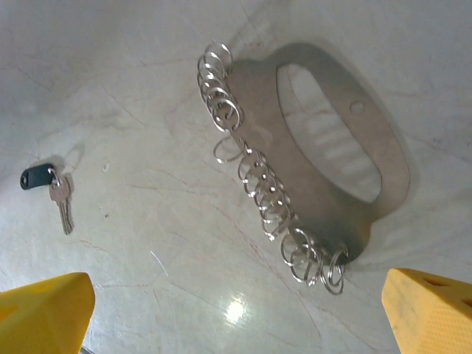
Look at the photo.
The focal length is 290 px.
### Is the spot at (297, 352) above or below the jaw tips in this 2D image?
Below

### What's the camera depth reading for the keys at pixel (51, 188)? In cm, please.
Approx. 27.5 cm

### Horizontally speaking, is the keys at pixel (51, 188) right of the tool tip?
No

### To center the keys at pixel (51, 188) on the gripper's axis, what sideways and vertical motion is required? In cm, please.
17.5 cm to the left, 5.8 cm down

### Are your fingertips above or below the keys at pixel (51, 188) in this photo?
Below

